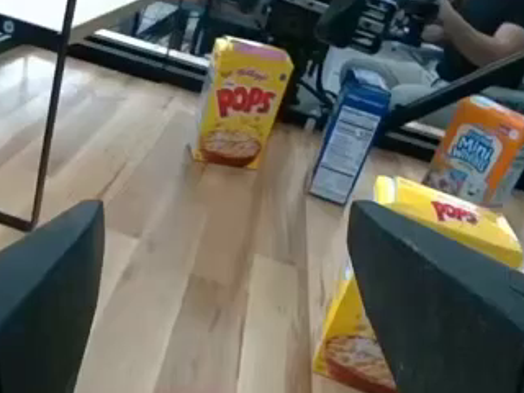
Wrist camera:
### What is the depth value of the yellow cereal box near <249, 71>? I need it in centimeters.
Roughly 51.7 centimeters.

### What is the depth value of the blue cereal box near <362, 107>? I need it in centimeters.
Roughly 49.7 centimeters.

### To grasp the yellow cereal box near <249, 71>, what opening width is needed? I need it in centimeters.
Something like 7.8 centimeters.

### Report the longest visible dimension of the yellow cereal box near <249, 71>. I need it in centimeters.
close to 13.1 centimeters

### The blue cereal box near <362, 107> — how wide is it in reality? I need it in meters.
I'd say 0.045 meters.

